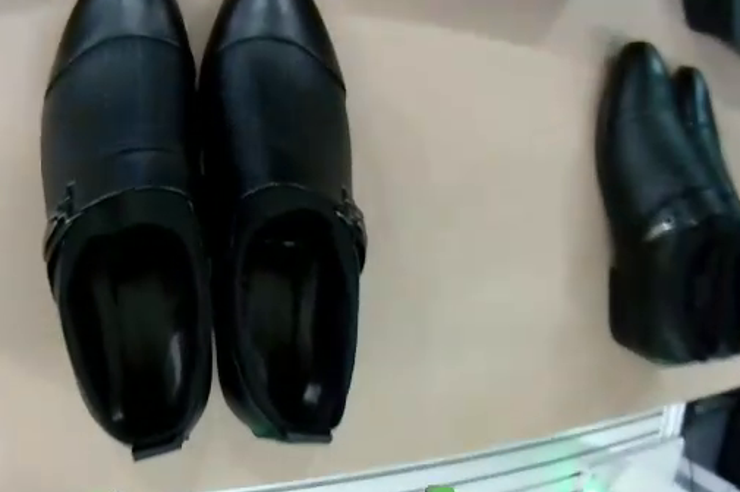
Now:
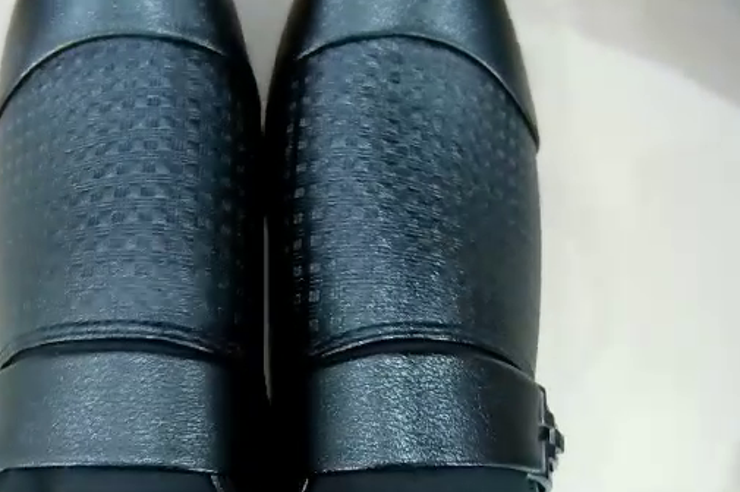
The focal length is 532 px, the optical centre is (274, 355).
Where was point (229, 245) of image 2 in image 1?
[167, 118]
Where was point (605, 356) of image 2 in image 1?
[417, 207]
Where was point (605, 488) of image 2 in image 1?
[449, 307]
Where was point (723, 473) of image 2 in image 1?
[558, 302]
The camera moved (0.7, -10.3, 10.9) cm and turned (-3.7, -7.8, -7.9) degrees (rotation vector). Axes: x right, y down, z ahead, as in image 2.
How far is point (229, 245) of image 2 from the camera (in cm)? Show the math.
Same point in image 1: (167, 118)
Lens distortion: too large to triangulate
Estimated depth ≈ 11.0 cm
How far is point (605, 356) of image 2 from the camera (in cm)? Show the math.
Same point in image 1: (417, 207)
Lens distortion: too large to triangulate
Estimated depth ≈ 20.3 cm
